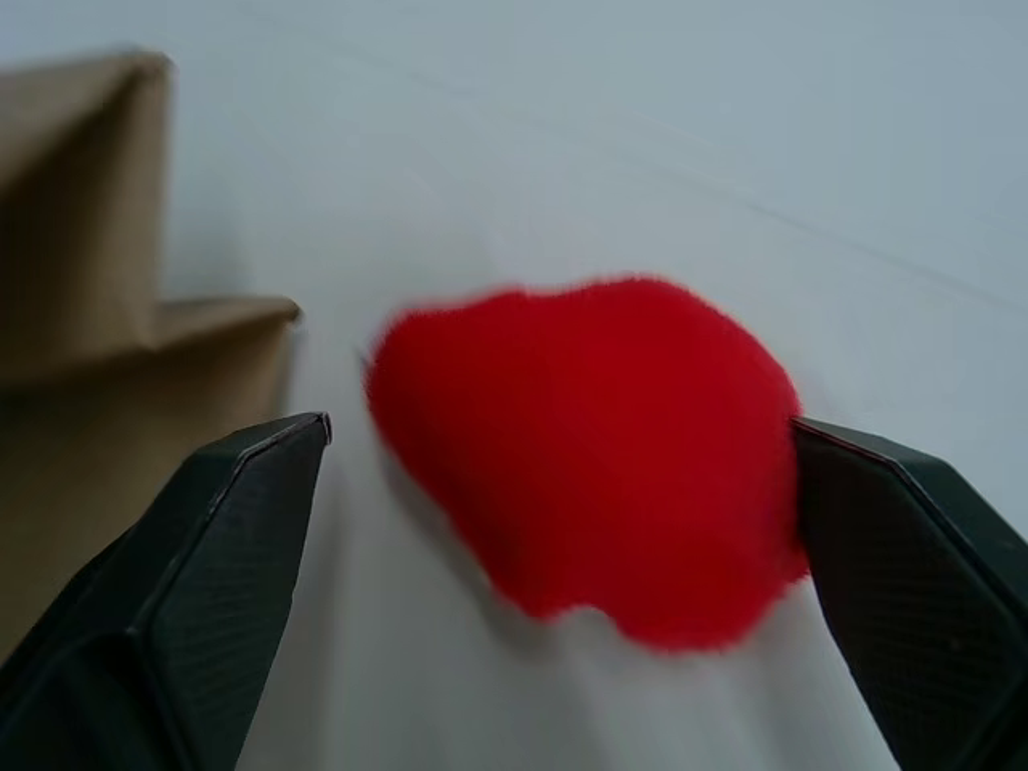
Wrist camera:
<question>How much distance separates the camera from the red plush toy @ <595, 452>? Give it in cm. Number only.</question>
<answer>8.9</answer>
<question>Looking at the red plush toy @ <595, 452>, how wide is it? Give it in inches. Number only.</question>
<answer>2.3</answer>
